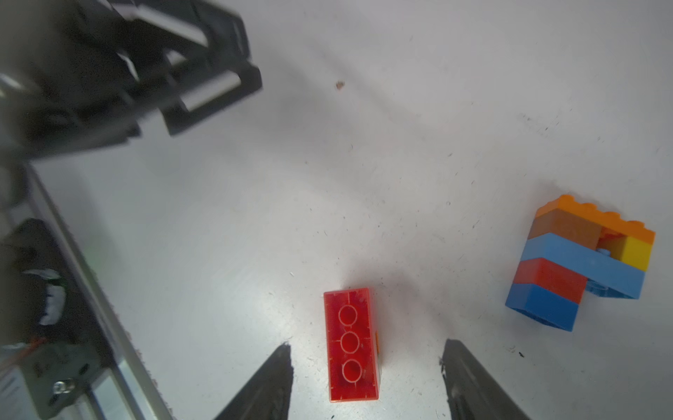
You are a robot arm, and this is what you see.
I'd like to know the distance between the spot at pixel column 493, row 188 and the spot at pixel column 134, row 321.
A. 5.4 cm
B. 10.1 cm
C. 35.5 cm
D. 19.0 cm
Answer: C
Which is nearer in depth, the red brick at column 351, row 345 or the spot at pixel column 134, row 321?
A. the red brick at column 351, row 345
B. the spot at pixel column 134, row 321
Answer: A
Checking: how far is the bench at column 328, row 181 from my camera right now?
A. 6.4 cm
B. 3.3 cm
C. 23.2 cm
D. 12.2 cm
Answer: C
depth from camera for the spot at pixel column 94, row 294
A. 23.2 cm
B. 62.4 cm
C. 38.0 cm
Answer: A
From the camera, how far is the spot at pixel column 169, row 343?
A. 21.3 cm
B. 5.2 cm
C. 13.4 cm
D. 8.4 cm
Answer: A
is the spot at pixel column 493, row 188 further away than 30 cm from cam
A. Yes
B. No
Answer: B
